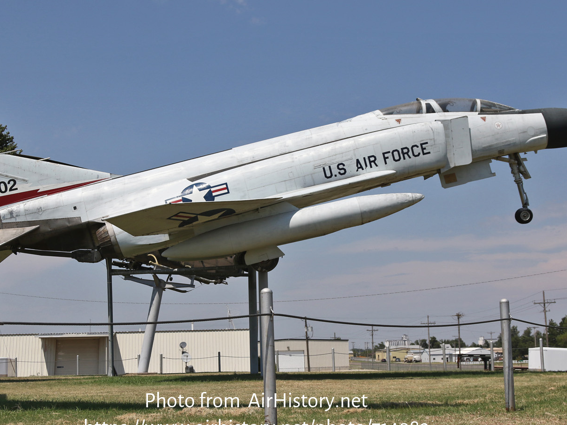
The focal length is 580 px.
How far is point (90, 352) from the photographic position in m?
39.6

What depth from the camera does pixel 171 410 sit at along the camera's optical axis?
305 inches

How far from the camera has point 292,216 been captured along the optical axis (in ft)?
48.3

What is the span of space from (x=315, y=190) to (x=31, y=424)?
9.66 metres

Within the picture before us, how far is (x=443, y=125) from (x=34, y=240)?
1139 centimetres

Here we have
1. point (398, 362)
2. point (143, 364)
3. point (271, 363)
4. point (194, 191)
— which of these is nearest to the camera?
point (271, 363)

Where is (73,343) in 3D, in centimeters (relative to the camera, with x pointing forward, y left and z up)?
(3977, 1474, -917)

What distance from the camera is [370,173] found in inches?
599

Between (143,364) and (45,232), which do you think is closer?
(45,232)

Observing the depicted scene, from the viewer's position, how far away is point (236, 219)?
15.0 meters

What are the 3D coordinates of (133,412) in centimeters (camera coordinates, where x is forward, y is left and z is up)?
(758, 199, -267)

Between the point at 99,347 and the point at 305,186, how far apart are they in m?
29.3

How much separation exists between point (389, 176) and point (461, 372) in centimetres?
735

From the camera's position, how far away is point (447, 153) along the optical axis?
51.8 ft

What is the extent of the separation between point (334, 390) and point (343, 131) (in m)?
7.23

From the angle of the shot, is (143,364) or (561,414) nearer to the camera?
(561,414)

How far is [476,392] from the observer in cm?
1030

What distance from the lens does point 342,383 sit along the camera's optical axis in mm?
13515

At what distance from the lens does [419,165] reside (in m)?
15.6

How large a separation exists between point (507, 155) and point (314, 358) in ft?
97.1

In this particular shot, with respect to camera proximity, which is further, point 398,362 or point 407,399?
point 398,362

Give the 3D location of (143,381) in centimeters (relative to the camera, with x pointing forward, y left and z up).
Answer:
(1580, 387, -470)

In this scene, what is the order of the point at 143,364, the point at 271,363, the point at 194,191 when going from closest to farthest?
the point at 271,363
the point at 194,191
the point at 143,364
